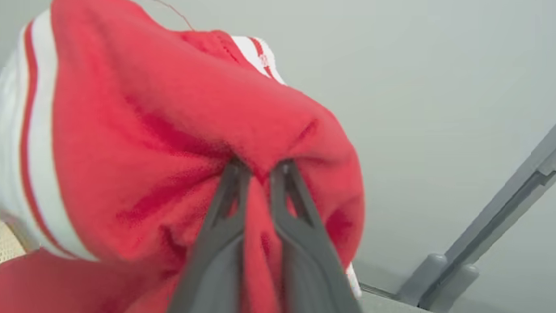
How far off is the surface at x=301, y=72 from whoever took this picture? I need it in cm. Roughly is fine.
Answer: 64 cm
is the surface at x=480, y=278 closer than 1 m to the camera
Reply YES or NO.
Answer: YES
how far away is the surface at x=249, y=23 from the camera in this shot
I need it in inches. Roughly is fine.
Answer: 24 in
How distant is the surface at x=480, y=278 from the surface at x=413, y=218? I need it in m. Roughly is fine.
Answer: 0.22 m
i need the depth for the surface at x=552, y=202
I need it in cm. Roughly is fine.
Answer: 70 cm
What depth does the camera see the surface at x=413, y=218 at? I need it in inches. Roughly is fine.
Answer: 31 in
